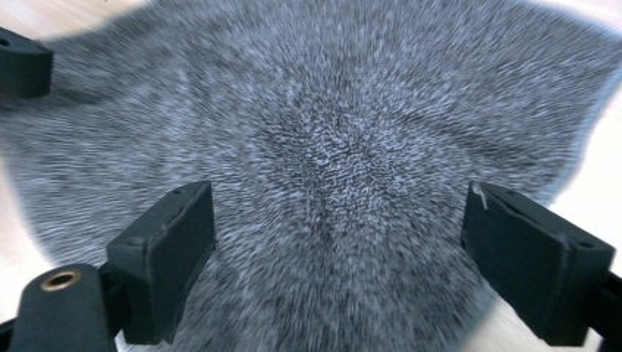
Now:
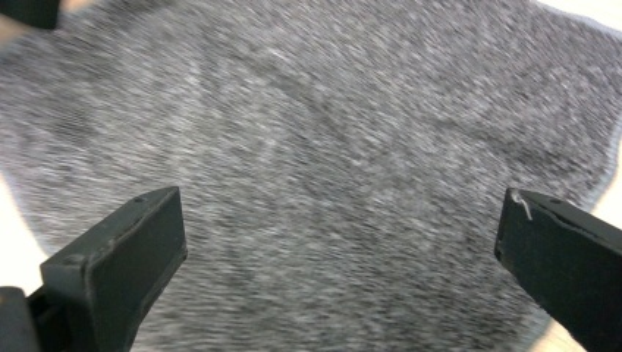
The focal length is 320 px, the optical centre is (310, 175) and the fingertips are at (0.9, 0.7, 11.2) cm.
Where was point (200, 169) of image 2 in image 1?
[192, 175]
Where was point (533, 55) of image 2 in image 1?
[505, 49]
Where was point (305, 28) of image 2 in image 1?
[284, 29]
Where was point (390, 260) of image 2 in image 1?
[348, 255]
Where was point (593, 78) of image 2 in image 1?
[566, 72]
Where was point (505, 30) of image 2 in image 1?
[478, 26]
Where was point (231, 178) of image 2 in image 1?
[219, 182]
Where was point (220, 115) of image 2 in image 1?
[212, 123]
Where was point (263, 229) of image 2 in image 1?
[245, 227]
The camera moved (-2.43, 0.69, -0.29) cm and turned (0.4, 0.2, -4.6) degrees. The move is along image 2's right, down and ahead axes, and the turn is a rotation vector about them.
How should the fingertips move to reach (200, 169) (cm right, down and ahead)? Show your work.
Same point in image 1: (192, 175)
Lens distortion: small
With the camera's turn undone = (192, 175) rotated by (-0.4, -0.2, 4.6) degrees = (191, 168)
Disparity in x = 191 - 200 = -9 px, too small to triangulate
Depth by eye ≈ 15.2 cm
Right of the camera = (x - centre x) × depth / focal length = (200 - 310) × 15.2 / 320 = -5.2 cm
Down from the camera = (y - centre y) × depth / focal length = (169 - 175) × 15.2 / 320 = -0.3 cm
From the fingertips = (right, down, depth) - fingertips = (-5.2, -0.3, 15.2) - (0.9, 0.7, 11.2) = (-6.1, -1.0, 4.0) cm
Between the fingers? no
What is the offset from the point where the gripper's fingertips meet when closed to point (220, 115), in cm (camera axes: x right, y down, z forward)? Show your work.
Same point in image 1: (212, 123)
Lens distortion: small
With the camera's turn undone = (212, 123) rotated by (-0.4, -0.2, 4.6) degrees = (215, 118)
Disparity in x = 215 - 220 = -5 px, too small to triangulate
Depth by eye ≈ 16.7 cm
Right of the camera = (x - centre x) × depth / focal length = (220 - 310) × 16.7 / 320 = -4.7 cm
Down from the camera = (y - centre y) × depth / focal length = (115 - 175) × 16.7 / 320 = -3.1 cm
From the fingertips = (right, down, depth) - fingertips = (-4.7, -3.1, 16.7) - (0.9, 0.7, 11.2) = (-5.6, -3.8, 5.5) cm
Between the fingers? no
